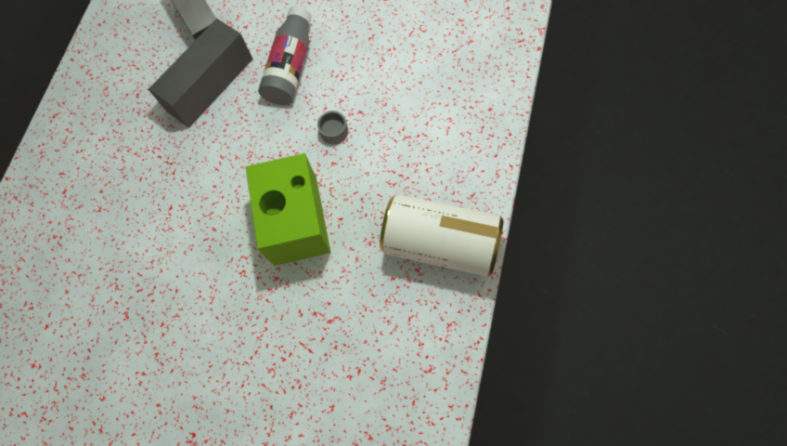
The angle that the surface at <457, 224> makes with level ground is 7 deg.
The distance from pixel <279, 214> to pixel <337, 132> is 150 mm.
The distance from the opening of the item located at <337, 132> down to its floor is 15 mm.
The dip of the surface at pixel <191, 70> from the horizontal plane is 0 deg.
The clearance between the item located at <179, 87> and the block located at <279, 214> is 131 mm.
